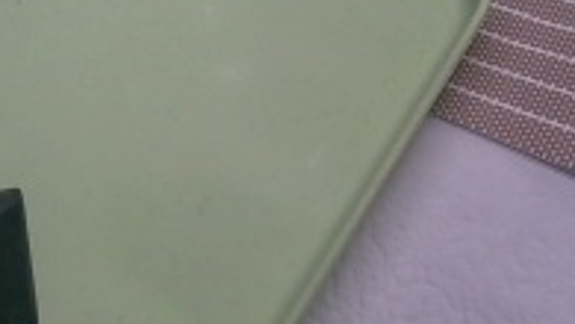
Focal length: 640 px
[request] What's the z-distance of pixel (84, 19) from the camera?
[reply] Roughly 24.3cm.
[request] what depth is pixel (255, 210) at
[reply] Around 19.3cm.
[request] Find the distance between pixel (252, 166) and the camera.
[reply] The depth is 20.0cm.
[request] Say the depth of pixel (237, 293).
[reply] The depth is 18.0cm.
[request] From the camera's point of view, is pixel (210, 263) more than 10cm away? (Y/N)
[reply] Y
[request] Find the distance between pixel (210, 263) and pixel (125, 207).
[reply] Close to 3.5cm.
